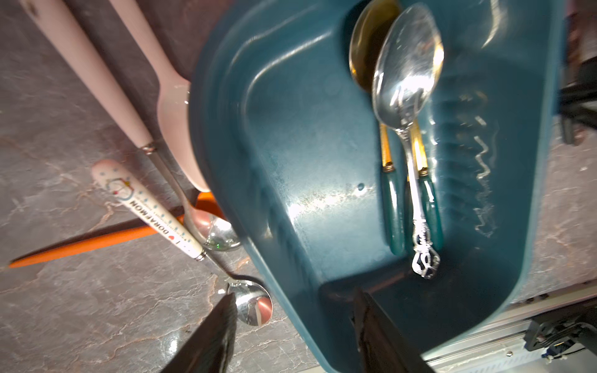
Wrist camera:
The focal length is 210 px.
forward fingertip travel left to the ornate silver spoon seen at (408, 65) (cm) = 8.0
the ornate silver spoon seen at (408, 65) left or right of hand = right
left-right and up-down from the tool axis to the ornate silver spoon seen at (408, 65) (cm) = 6.7 right, 9.1 up
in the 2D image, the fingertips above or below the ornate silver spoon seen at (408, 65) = below
